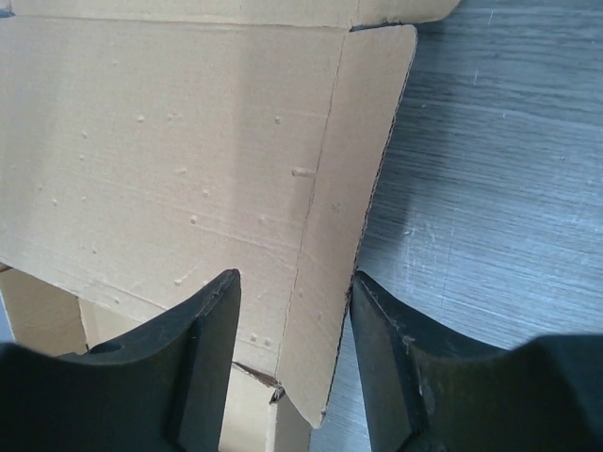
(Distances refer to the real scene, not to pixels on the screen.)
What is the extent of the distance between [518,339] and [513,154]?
0.097 metres

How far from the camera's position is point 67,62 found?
226 mm

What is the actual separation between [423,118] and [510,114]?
0.118 feet

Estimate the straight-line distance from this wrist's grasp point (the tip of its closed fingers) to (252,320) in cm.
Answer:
5.3

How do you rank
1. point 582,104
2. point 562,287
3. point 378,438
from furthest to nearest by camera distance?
point 562,287 → point 582,104 → point 378,438

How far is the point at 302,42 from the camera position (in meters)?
0.163

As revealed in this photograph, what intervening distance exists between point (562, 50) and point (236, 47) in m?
0.138

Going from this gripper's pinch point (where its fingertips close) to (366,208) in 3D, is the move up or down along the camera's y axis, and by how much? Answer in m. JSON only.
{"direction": "up", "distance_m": 0.026}

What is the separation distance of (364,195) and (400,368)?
0.082 metres

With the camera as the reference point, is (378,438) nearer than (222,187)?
Yes

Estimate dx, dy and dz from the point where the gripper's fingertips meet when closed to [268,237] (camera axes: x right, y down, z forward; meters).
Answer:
(-0.011, -0.014, 0.028)

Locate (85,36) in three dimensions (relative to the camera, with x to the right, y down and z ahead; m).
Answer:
(-0.125, -0.115, 0.217)

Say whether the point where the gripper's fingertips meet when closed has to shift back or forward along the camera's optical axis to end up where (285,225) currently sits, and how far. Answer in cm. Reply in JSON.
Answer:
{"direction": "forward", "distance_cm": 2.3}

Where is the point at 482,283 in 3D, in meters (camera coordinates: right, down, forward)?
(0.096, 0.028, 0.189)

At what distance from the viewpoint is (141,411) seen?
2.33 inches

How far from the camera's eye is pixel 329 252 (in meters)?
0.155

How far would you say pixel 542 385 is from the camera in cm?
3.6

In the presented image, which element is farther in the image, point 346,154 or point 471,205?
point 471,205

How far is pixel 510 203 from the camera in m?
0.171

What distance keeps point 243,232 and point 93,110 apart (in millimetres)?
126

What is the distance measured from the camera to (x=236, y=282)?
5.47 inches

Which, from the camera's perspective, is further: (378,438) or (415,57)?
(415,57)

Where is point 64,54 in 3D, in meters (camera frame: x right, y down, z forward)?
(-0.143, -0.109, 0.226)

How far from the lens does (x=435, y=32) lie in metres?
0.159

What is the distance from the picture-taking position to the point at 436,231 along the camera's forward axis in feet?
0.623

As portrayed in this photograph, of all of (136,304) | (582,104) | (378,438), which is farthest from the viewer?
(136,304)

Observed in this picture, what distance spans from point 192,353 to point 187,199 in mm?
128
